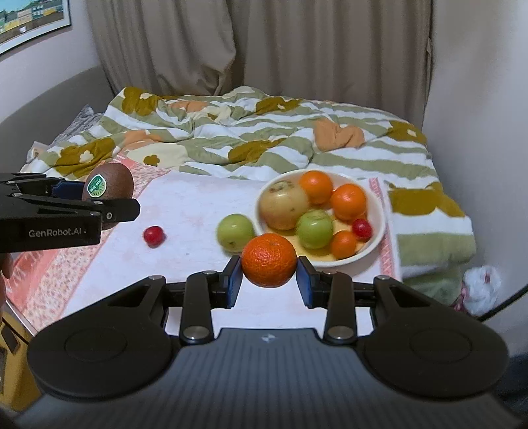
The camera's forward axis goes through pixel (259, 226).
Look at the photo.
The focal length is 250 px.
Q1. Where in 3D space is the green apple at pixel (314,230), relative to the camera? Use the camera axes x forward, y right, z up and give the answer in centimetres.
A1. (31.3, 6.1, -3.5)

